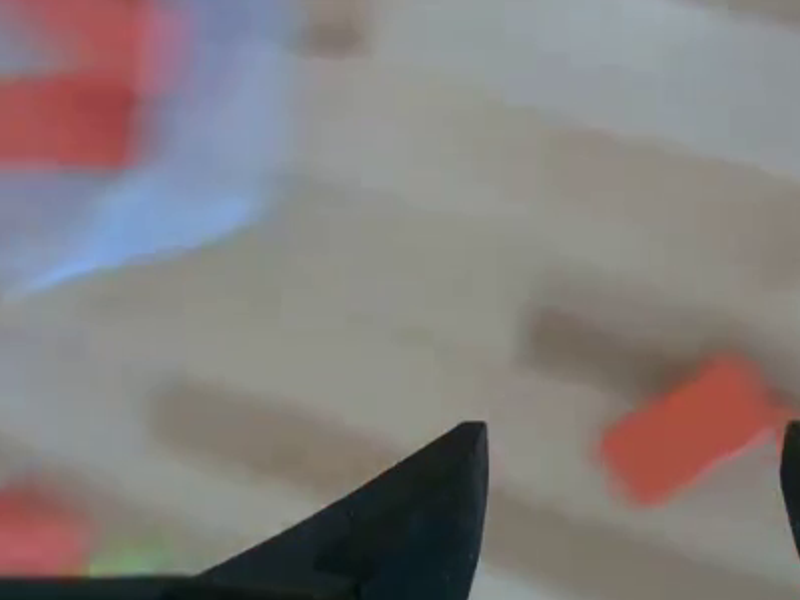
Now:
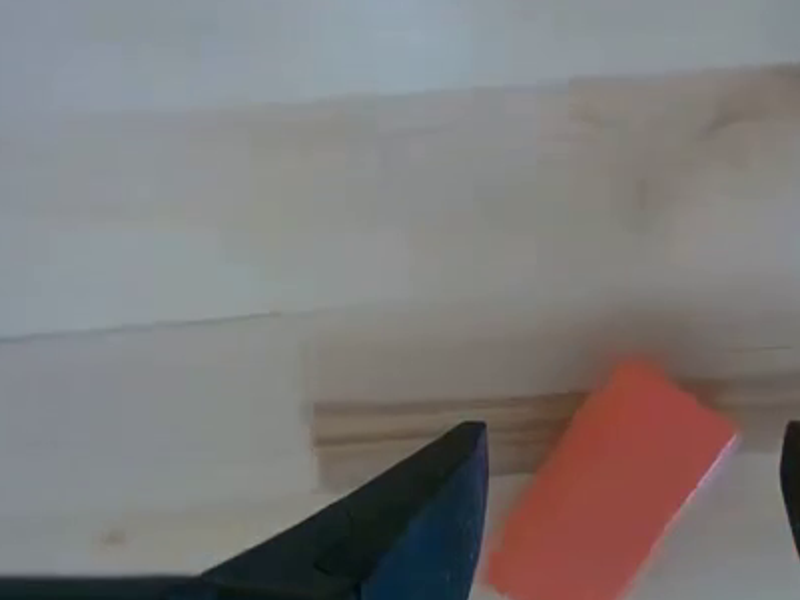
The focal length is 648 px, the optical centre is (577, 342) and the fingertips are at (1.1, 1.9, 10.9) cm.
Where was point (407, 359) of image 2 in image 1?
[607, 303]
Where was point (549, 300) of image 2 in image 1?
[705, 301]
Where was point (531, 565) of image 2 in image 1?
[629, 453]
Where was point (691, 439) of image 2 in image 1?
[750, 416]
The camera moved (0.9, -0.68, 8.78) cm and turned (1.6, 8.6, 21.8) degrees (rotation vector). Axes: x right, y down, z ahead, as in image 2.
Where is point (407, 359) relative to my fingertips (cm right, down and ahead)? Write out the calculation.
In image 1: (607, 303)
Lens distortion: small
With the camera's turn undone = (607, 303) rotated by (-1.6, -8.6, -21.8) degrees = (498, 331)
Parallax in x = 498 - 407 = 91 px
Pixels from centre = 498 - 577 = -79 px
Depth = (focal length × move right - pixels from centre × move ahead) / parallax = (648 × 0.9 - (-79) × 8.78) / 91 = (583.2 - (-693.62)) / 91 = 1276.82 / 91 = 14.0 cm
Right of the camera = (x - centre x) × depth / focal length = (407 - 577) × 14.0 / 648 = -3.7 cm
Down from the camera = (y - centre y) × depth / focal length = (359 - 342) × 14.0 / 648 = 0.4 cm
From the fingertips = (right, down, depth) - fingertips = (-3.7, 0.4, 14.0) - (1.1, 1.9, 10.9) = (-4.8, -1.5, 3.1) cm
Between the fingers? no
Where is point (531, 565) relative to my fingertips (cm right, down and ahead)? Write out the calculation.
In image 1: (629, 453)
Lens distortion: small
With the camera's turn undone = (629, 453) rotated by (-1.6, -8.6, -21.8) degrees = (575, 462)
Parallax in y = 462 - 565 = -103 px
Pixels from centre = 462 - 342 = 120 px
Depth = (focal length × move down - pixels from centre × move ahead) / parallax = (648 × (-0.68) - 120 × 8.78) / (-103) = (-440.64 - 1053.6) / (-103) = -1494.24 / (-103) = 14.5 cm
Right of the camera = (x - centre x) × depth / focal length = (531 - 577) × 14.5 / 648 = -1.0 cm
Down from the camera = (y - centre y) × depth / focal length = (565 - 342) × 14.5 / 648 = 5.0 cm
From the fingertips = (right, down, depth) - fingertips = (-1.0, 5.0, 14.5) - (1.1, 1.9, 10.9) = (-2.1, 3.1, 3.6) cm
Between the fingers? no
